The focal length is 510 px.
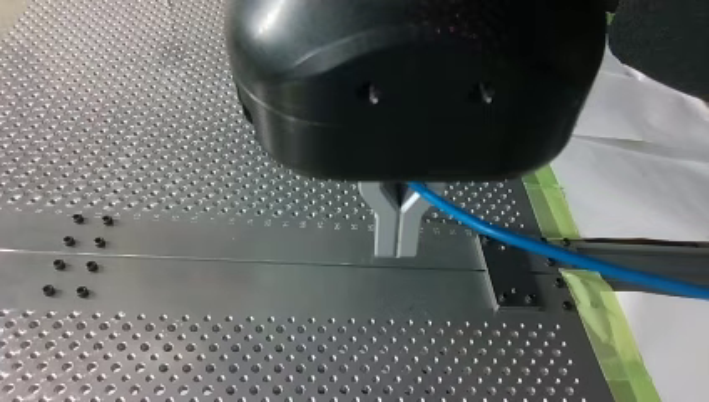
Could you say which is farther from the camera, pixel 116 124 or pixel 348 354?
pixel 116 124

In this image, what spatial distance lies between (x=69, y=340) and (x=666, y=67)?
3.440ft

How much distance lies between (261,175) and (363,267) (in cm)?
17.9

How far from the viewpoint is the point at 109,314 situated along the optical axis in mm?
477

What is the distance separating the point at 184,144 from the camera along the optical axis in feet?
2.103

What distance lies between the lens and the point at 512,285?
563 millimetres

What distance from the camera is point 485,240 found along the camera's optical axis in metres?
0.600

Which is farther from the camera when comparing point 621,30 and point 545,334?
point 621,30

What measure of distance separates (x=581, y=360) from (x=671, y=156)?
0.446 m

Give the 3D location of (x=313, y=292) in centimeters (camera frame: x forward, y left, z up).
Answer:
(52.5, 4.8, -7.8)

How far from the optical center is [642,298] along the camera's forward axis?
1.886 feet

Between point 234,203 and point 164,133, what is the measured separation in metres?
0.150

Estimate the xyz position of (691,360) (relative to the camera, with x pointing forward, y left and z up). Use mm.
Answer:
(537, -349, -152)

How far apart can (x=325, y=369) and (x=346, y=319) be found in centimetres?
5.6

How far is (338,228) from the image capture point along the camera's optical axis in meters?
0.587

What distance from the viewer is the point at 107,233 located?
0.536m

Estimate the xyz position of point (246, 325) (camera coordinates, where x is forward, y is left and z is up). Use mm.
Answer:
(489, 109, -105)

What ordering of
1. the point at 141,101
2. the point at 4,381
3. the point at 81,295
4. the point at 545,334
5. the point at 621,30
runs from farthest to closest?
the point at 621,30
the point at 141,101
the point at 545,334
the point at 81,295
the point at 4,381

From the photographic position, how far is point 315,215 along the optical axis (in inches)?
23.46

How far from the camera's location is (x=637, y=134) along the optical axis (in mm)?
814

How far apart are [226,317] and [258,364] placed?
0.058 meters

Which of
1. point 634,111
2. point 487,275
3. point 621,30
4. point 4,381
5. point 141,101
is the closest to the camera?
point 4,381

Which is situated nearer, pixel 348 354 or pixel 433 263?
pixel 348 354
